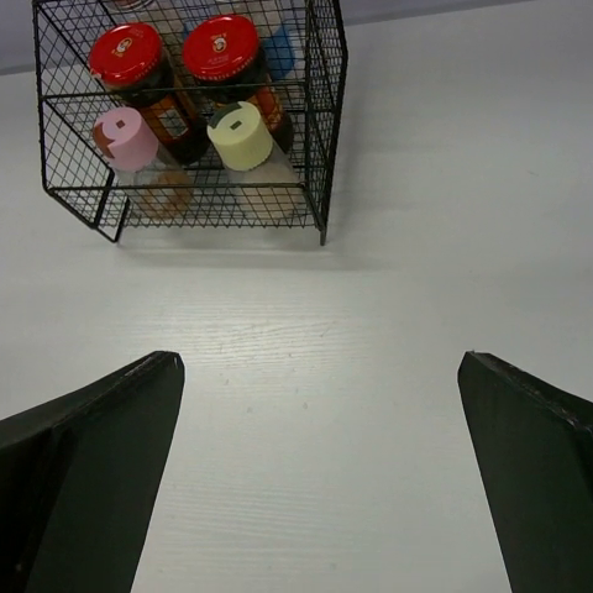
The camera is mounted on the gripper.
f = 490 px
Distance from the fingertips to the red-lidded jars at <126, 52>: 387 millimeters.
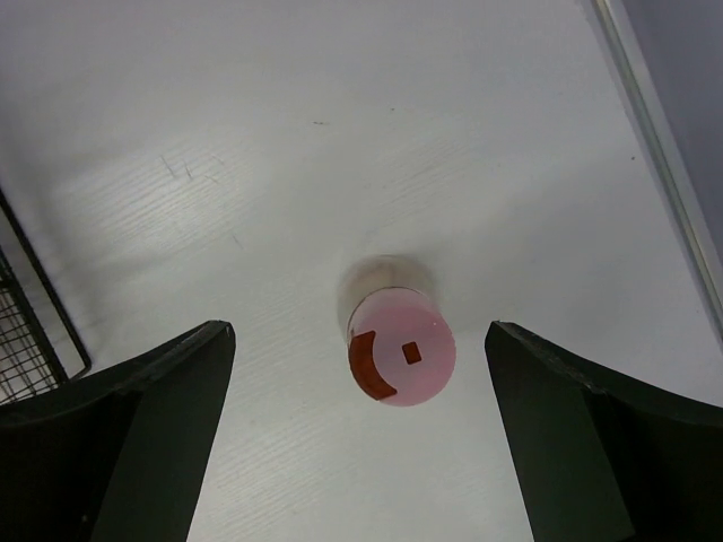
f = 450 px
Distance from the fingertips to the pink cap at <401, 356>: 51 millimeters.
